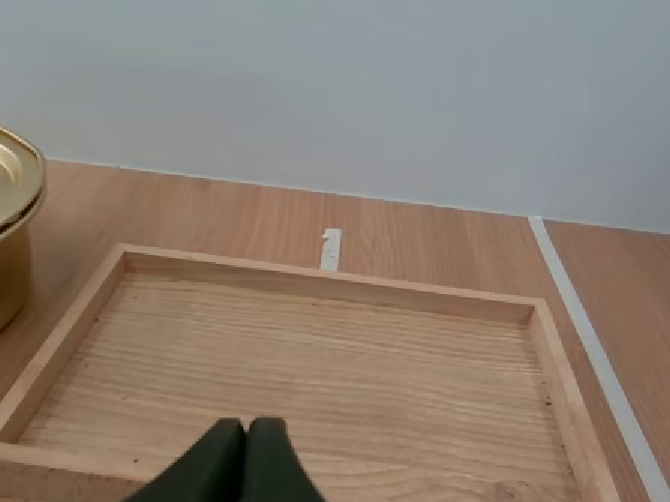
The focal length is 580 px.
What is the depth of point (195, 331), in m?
0.32
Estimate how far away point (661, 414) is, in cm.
30.8
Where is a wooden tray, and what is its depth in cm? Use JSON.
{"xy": [429, 402], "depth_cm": 28.9}
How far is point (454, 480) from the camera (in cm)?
25.2
